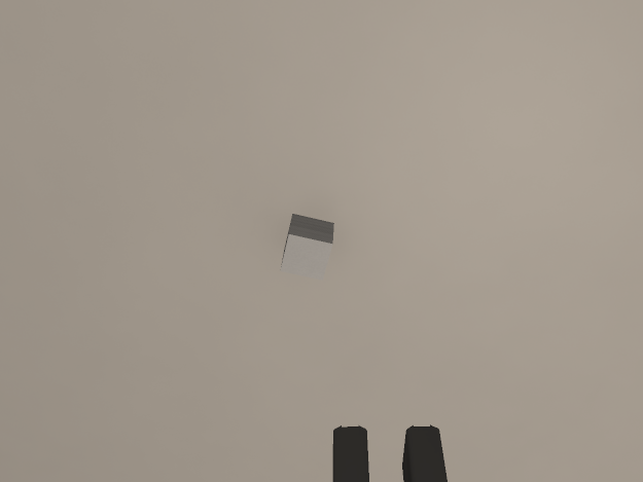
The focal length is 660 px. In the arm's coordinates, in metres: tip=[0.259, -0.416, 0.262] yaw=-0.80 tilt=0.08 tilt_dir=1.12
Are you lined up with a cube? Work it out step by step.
Cube: pixel (308, 247)
Spot straight below the gripper: (368, 100)
Offset right in the picture ≈ -0.026 m
Offset up in the picture ≈ -0.064 m
Picture right, in the arm's axes = (cos(yaw), sin(yaw)) = (cos(-0.80), sin(-0.80)) = (0.697, -0.717)
Picture up, in the arm's axes = (-sin(yaw), cos(yaw)) = (0.717, 0.697)
Move = offset right · picture right + offset up · picture up = -0.026 · (0.697, -0.717) + (-0.064) · (0.717, 0.697) = (-0.064, -0.026) m
Goal = tip + move = (0.259, -0.416) + (-0.064, -0.026) = (0.195, -0.442) m
Length of the move = √((-0.064)² + (-0.026)²) = 0.069 m
Lined up (within 0.02 m)? 0.069 ≥ 0.02, so no
